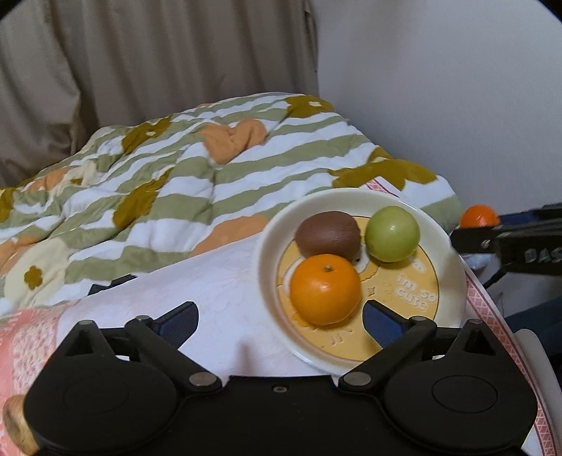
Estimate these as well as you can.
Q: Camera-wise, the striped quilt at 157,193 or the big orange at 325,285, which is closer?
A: The big orange.
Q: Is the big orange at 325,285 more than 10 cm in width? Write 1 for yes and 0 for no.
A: 0
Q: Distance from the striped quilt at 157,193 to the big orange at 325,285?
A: 54.6 cm.
